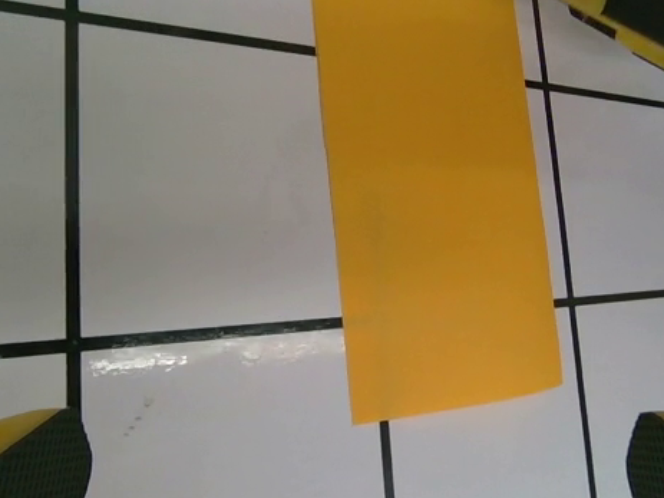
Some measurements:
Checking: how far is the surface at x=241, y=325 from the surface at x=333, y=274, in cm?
3.7
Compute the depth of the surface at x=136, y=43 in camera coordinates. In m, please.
0.182
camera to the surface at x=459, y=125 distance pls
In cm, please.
23.4
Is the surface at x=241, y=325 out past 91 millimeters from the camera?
yes
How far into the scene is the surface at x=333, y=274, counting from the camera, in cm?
20.2
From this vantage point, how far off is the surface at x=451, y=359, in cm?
21.8
